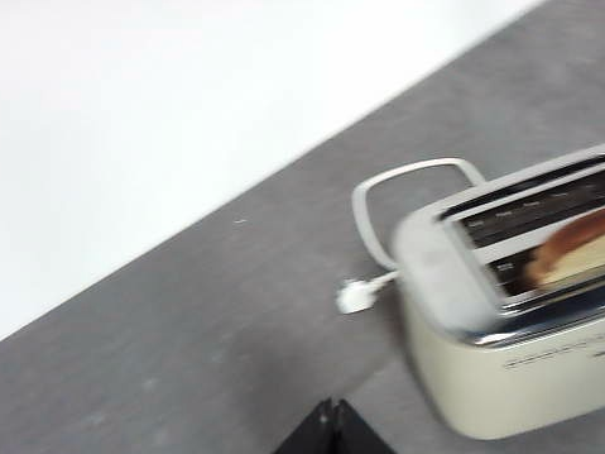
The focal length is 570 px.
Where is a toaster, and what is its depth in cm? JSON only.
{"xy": [563, 283], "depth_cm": 40.1}
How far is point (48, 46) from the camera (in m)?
0.575
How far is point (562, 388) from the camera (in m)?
0.461
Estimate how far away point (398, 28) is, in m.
0.835
